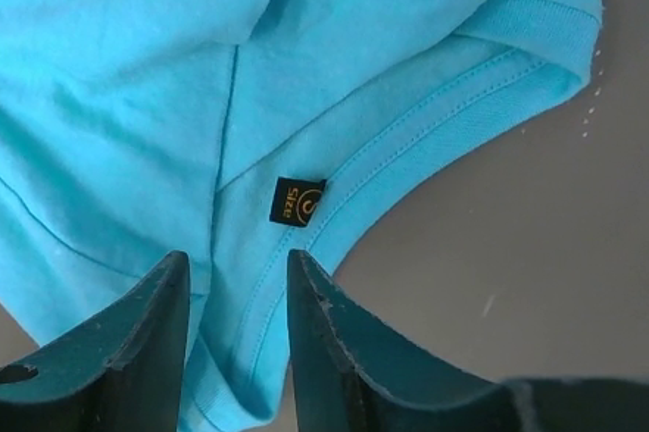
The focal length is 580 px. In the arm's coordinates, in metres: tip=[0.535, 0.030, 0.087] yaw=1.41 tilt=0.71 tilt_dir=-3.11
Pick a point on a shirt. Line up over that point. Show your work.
Shirt: pixel (77, 3)
Going straight down, the gripper lands at: (267, 209)
Gap right in the picture ≈ -0.065 m
Gap up in the picture ≈ 0.071 m
Picture right, in the arm's axes = (cos(yaw), sin(yaw)) = (cos(1.41), sin(1.41)) = (0.160, 0.987)
Picture up, in the arm's axes = (-sin(yaw), cos(yaw)) = (-0.987, 0.160)
Move = gap right × picture right + gap up × picture up = -0.065 × (0.160, 0.987) + 0.071 × (-0.987, 0.160) = (-0.080, -0.053) m
Goal = tip + move = (0.535, 0.030) + (-0.080, -0.053) = (0.455, -0.023) m
Distance to move = √((-0.080)² + (-0.053)²) = 0.096 m
Lined up before moving (within 0.02 m)? 0.096 ≥ 0.02, so no
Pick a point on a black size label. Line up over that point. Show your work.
Black size label: pixel (296, 202)
Going straight down, the gripper lands at: (267, 209)
Gap right in the picture ≈ 0.011 m
Gap up in the picture ≈ 0.005 m
Picture right, in the arm's axes = (cos(yaw), sin(yaw)) = (cos(1.41), sin(1.41)) = (0.160, 0.987)
Picture up, in the arm's axes = (-sin(yaw), cos(yaw)) = (-0.987, 0.160)
Move = gap right × picture right + gap up × picture up = 0.011 × (0.160, 0.987) + 0.005 × (-0.987, 0.160) = (-0.003, 0.012) m
Goal = tip + move = (0.535, 0.030) + (-0.003, 0.012) = (0.532, 0.042) m
Distance to move = √((-0.003)² + 0.012²) = 0.012 m
Lined up before moving (within 0.02 m)? 0.012 < 0.02, so yes
